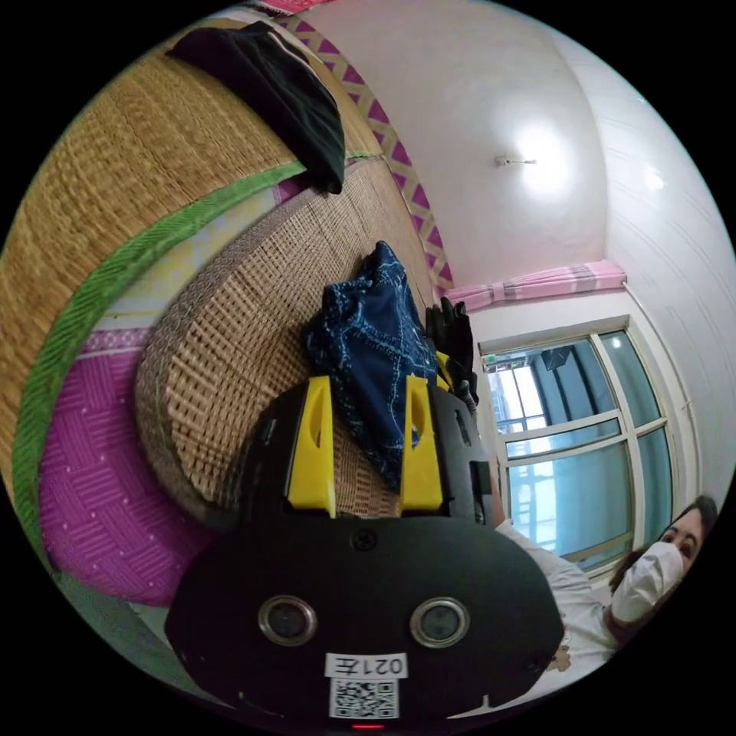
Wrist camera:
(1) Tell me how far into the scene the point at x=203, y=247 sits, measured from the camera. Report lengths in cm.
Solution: Approximately 11.7cm.
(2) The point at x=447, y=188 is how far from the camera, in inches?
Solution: Approximately 62.4in.
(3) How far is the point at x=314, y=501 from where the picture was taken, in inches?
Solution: Approximately 2.4in.
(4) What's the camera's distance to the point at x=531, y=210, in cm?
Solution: Approximately 149.6cm.
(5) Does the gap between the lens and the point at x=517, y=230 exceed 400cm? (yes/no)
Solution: No.
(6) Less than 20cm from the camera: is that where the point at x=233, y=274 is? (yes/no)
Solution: Yes.
